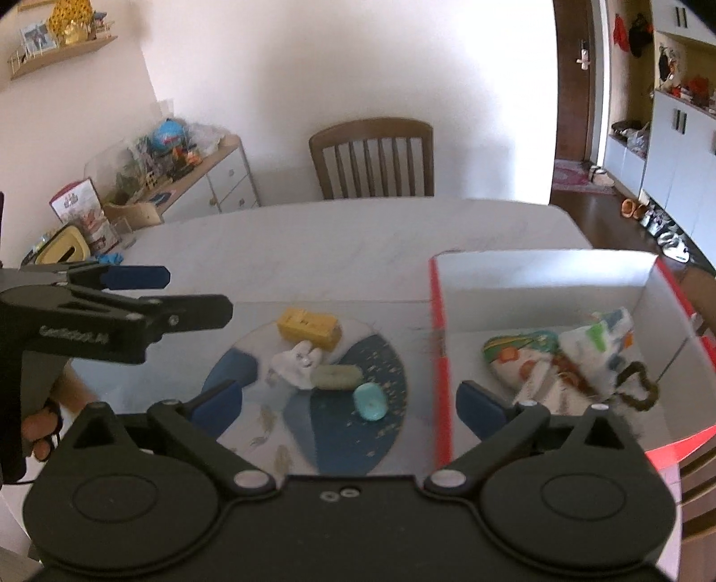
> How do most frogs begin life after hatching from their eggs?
Most frogs begin life as tadpoles that swim in water.
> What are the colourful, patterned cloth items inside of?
An open white box with red edges
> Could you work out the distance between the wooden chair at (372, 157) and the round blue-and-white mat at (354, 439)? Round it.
1.12 m.
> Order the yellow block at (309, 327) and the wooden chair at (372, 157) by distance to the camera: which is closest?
The yellow block.
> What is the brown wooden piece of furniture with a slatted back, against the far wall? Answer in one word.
Chair
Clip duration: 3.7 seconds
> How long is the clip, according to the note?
3.7 seconds
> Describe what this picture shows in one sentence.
A black gripper reaches over a pale table holding a few small items on a round mat and an open box with cloth items in it, with a room and white cabinets behind.
